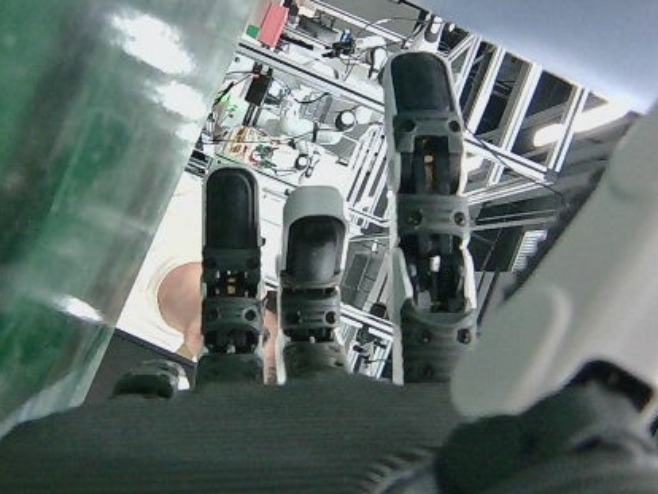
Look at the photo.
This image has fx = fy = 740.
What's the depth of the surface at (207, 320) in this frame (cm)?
21.5cm
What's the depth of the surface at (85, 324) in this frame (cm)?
16.8cm
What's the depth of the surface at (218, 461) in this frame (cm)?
10.1cm
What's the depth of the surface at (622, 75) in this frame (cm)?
15.6cm
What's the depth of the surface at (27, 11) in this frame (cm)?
7.1cm
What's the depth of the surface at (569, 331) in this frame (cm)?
8.6cm
